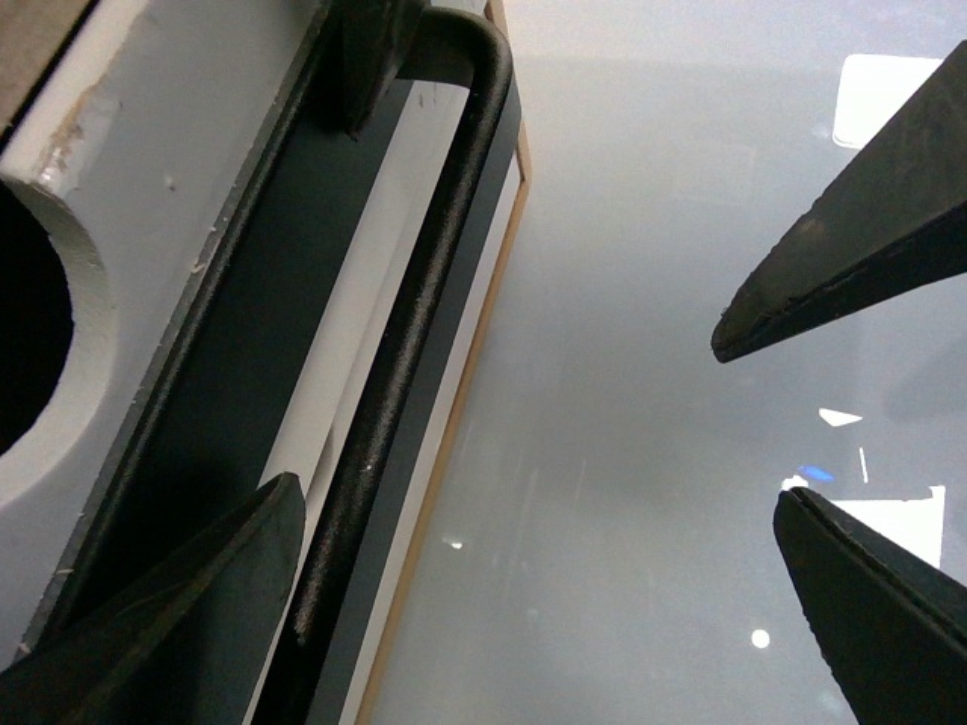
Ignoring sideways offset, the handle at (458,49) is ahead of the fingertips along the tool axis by 57 mm.
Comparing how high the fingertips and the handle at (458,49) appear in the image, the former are lower.
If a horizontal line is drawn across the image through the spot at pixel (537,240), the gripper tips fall below it.
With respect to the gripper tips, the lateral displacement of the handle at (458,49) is 14 mm left.
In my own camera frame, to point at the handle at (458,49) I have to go up.
